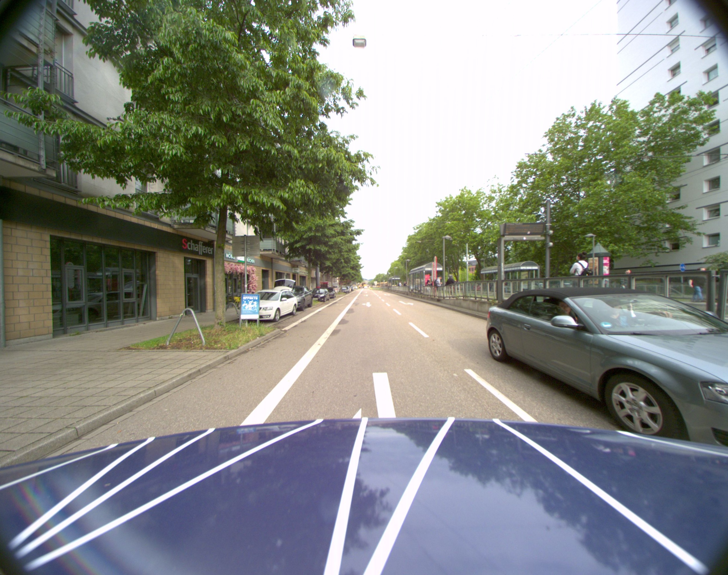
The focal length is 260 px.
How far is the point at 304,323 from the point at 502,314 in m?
9.23

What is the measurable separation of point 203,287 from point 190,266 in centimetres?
198

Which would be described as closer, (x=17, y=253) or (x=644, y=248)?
(x=17, y=253)

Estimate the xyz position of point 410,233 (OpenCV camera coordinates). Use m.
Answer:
(10.66, -13.63, 61.06)

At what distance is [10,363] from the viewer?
5465 mm

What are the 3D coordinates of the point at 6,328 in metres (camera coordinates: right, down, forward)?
(-8.96, 0.94, 6.38)

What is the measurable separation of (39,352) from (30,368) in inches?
69.2

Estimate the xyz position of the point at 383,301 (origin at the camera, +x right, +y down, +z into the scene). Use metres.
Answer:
(1.76, 1.12, 24.67)

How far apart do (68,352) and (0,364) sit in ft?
3.39

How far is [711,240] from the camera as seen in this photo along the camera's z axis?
84.5 ft

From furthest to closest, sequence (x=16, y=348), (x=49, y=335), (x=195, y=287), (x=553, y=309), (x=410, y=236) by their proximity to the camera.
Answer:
(x=410, y=236) > (x=195, y=287) > (x=49, y=335) > (x=16, y=348) > (x=553, y=309)

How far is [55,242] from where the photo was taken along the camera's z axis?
304 inches

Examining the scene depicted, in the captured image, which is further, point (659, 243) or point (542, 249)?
point (542, 249)

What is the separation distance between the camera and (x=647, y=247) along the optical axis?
31253mm

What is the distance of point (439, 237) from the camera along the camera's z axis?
48.6 metres

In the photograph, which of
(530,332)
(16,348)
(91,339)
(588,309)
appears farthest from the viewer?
(91,339)

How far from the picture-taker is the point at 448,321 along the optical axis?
36.5 feet

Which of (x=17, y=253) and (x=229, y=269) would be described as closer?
(x=17, y=253)

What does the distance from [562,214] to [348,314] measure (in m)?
30.1

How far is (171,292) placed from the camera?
11.8 meters

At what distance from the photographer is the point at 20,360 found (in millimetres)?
5672

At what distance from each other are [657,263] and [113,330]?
42.7m

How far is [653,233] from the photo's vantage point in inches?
997
